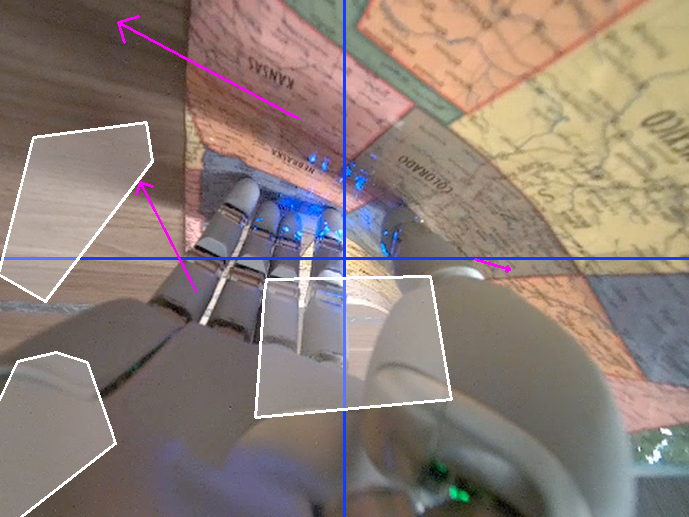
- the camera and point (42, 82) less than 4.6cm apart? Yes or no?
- No.
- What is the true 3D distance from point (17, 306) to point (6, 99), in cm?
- Roughly 15.0cm.
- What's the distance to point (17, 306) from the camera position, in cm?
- Roughly 18.4cm.
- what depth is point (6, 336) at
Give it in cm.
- Roughly 20.6cm.
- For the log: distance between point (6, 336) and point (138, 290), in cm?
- Roughly 11.8cm.
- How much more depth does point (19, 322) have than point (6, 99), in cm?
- Roughly 9.5cm.
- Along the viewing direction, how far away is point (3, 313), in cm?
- Roughly 18.6cm.
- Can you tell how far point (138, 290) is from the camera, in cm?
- Roughly 19.7cm.
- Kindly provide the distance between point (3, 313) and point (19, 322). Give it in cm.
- Roughly 1.3cm.
